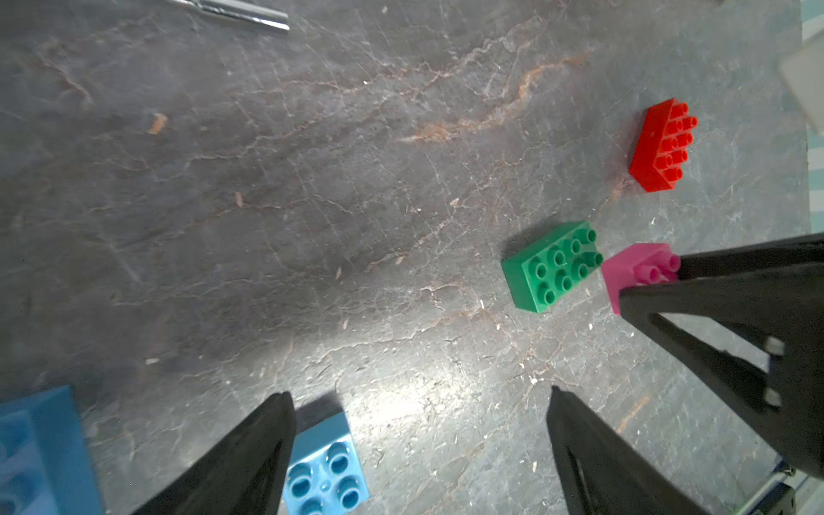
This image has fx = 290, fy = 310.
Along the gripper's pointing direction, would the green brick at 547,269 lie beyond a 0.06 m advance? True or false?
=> True
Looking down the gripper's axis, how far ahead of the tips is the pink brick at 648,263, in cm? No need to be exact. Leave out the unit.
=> 8
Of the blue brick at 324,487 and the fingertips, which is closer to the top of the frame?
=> The fingertips
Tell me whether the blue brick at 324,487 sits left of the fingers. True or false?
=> True
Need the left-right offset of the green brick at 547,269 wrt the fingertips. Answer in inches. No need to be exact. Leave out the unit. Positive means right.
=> +3
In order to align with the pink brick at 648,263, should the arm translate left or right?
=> right
